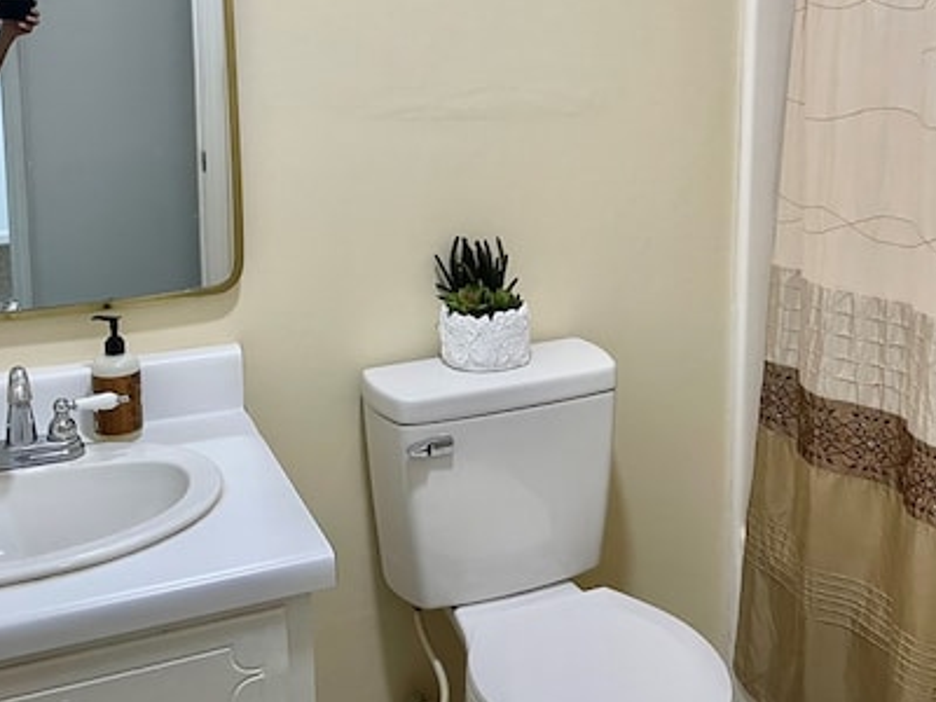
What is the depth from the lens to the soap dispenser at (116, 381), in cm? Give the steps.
Opposite edges: (112, 312), (119, 439)
True span parallel to the image plane ≈ 18.0 cm
Span in the image = √((119 − 112)² + (439 − 312)²) = 127 px
Focal length ≈ 1110 px
Depth = focal length × true span / span in the image = 1110 × 18.0 / 127 = 157.3 cm
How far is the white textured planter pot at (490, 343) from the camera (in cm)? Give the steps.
Opposite edges: (438, 338), (531, 338)
True span parallel to the image plane ≈ 14.9 cm
Span in the image = 531 − 438 = 93 px
Depth = focal length × true span / span in the image = 1110 × 14.9 / 93 = 177.8 cm
